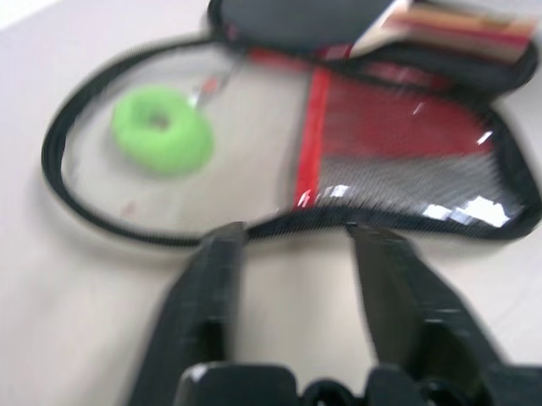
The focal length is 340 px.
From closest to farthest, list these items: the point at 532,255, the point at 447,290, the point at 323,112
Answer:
the point at 447,290 → the point at 532,255 → the point at 323,112

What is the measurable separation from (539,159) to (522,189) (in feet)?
0.13

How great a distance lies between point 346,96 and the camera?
21.8cm

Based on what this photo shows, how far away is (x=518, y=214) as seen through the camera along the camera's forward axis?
0.17 meters

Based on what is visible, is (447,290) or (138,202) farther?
(138,202)

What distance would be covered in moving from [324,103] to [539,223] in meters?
0.13

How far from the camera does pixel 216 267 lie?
0.07 metres

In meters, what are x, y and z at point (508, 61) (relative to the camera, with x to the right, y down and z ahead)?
(0.167, -0.101, 0.230)

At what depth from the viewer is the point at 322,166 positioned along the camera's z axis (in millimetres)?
185

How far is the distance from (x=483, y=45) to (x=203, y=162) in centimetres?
21.5

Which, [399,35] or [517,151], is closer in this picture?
[517,151]

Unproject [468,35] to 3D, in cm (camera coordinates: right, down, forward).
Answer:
(14.4, -12.3, 23.8)

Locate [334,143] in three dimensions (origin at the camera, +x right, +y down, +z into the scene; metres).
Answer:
(0.037, -0.036, 0.196)

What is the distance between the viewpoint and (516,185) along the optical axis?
17.6cm

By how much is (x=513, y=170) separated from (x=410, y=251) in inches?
5.73

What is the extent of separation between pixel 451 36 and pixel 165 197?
23.3cm

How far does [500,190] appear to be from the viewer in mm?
177

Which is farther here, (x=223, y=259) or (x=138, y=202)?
(x=138, y=202)

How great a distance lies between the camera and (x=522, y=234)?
0.524ft

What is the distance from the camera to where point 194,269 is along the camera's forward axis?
0.07m

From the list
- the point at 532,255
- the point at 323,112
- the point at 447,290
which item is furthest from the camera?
the point at 323,112

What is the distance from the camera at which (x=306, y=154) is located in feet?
0.62

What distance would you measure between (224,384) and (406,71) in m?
0.23
